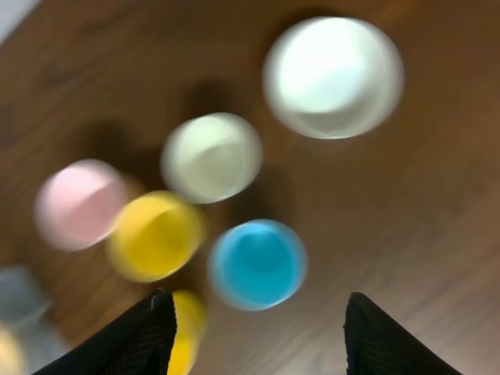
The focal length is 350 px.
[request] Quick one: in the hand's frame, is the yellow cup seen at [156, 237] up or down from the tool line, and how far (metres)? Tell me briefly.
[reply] The gripper should go 0.11 metres down.
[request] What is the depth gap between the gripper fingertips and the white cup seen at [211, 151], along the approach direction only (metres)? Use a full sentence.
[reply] Projected onto the approach axis, the distance from the fingertips to the white cup seen at [211, 151] comes to 0.26 metres.
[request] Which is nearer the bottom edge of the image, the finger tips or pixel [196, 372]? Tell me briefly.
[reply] Pixel [196, 372] is nearer the bottom of the image than the finger tips.
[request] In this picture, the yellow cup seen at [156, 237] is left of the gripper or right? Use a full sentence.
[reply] Measured against the claw, the yellow cup seen at [156, 237] lies left.
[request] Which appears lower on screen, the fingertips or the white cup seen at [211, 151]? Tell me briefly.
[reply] The fingertips are lower in the 2D image.
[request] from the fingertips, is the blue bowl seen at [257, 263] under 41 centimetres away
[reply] Yep
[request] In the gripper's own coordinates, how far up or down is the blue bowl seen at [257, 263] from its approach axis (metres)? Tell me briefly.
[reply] It's 0.16 metres down in the gripper's frame.
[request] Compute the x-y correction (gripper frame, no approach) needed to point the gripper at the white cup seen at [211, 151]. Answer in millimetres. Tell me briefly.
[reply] Shift 45 millimetres left and 35 millimetres down.
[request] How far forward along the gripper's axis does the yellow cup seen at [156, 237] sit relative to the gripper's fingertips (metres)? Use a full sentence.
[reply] The approach-axis offset between the TCP and the yellow cup seen at [156, 237] is 0.22 metres.
